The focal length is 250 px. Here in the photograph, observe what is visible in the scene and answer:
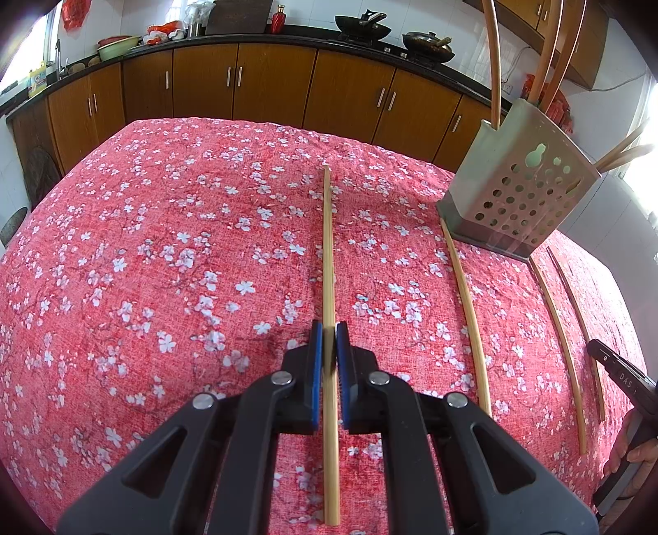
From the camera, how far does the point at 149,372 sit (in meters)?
0.095

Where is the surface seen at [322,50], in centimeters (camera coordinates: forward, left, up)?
(84.5, 2.4, 100.7)

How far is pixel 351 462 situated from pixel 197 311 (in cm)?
11.0

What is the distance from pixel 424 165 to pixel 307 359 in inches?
12.54

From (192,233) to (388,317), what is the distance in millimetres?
140

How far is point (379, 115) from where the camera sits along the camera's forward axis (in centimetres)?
110.7

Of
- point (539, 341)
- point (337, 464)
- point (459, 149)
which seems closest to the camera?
point (337, 464)

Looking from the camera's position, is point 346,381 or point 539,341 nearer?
point 346,381

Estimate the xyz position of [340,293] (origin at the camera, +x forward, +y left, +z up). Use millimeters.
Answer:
(152, -7, -14)

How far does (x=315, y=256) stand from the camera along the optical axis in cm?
16.5

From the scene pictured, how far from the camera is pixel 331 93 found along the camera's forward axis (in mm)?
1024

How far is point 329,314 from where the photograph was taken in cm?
13.5

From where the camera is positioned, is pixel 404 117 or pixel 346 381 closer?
pixel 346 381

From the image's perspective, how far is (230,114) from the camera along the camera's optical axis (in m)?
1.082

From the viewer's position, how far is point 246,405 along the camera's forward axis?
6.1 cm

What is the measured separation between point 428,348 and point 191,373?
0.132m

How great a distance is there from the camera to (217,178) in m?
0.197

